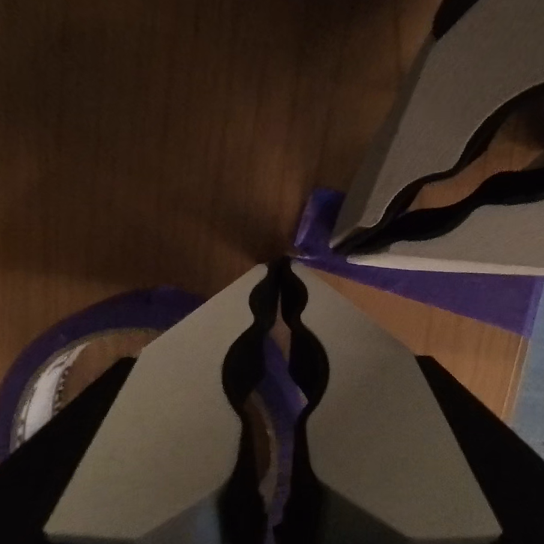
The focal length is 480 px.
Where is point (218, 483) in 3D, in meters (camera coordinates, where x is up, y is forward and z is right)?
(-0.032, 0.069, -0.008)

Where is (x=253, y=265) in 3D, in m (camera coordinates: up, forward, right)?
(0.001, 0.156, -0.006)

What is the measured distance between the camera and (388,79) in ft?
0.476

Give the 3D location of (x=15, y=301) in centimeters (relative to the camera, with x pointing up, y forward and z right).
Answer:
(-1.1, 16.4, -8.6)

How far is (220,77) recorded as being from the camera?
0.488ft

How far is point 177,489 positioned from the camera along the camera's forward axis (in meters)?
0.069

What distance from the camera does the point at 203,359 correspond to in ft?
0.311

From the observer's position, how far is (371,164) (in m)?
0.124

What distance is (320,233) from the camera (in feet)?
0.500

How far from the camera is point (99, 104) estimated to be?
15.3 centimetres

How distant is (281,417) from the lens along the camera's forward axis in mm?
136

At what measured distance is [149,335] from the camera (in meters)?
0.160
